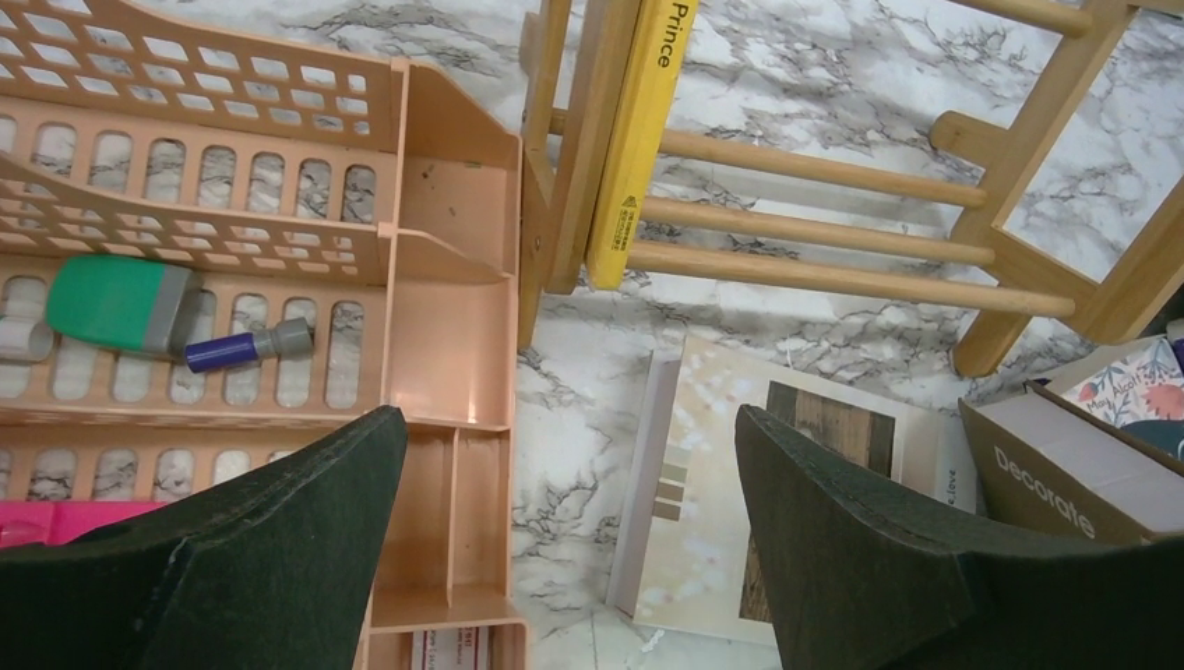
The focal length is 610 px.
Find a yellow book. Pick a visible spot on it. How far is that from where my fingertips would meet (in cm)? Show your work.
Where the fingertips would meet: pixel (568, 419), depth ~ 14.9 cm
Yellow book: pixel (668, 38), depth ~ 19.0 cm
Ahead = object depth - fingertip depth = 19.0 - 14.9 = 4.1 cm
Right of the fingertips ~ 3.0 cm
Down from the fingertips ~ -11.5 cm
Straight-line distance = sqrt(ahead**2 + right**2 + down**2) = sqrt(4.1**2 + 3.0**2 + (-11.5)**2) = 12.6 cm
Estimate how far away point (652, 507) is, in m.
0.316
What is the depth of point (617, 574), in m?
0.347
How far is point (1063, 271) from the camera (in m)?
0.382
